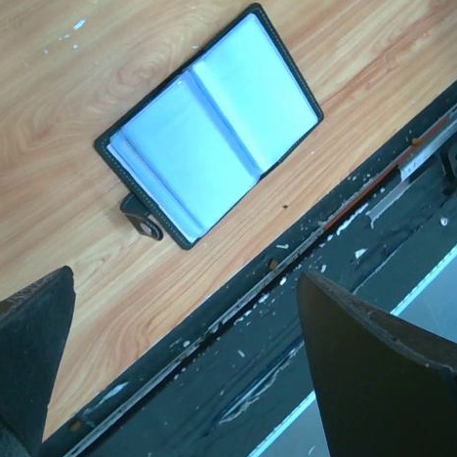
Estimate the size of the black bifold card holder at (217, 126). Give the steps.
Physical span ≈ 17.1 cm
Edge pixels: (122, 211), (294, 62)
Span in pixels = √((294 − 122)² + (211 − 62)²) = 228 px
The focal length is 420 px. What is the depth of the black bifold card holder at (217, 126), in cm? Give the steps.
Depth = focal length × physical span ÷ span in pixels = 420 × 17.1 ÷ 228 = 31.5 cm
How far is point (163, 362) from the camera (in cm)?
33.8
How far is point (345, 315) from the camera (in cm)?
10.5
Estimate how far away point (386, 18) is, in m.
0.351
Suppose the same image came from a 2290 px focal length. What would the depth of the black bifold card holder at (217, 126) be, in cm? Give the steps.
Depth = focal length × physical span ÷ span in pixels = 2290 × 17.1 ÷ 228 = 171.8 cm
